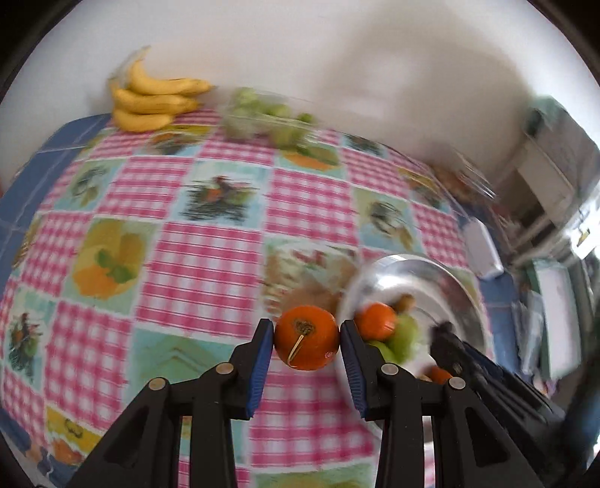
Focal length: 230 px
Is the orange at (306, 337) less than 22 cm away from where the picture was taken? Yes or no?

yes

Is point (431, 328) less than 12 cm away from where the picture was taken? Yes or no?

no

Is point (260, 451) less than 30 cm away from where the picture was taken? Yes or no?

yes

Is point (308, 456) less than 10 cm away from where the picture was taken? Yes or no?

no

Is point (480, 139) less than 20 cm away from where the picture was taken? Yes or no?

no

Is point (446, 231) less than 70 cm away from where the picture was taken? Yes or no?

yes

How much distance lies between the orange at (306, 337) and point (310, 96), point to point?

~48.1 cm

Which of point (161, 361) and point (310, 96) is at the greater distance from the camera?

point (310, 96)

